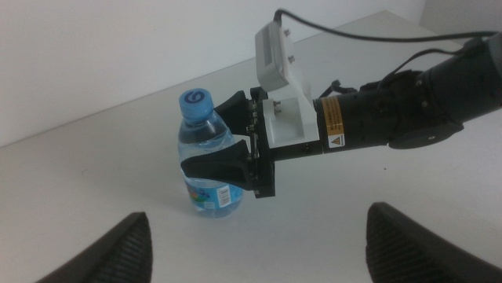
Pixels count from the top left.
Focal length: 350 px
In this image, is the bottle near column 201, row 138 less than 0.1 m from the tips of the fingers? Nope.
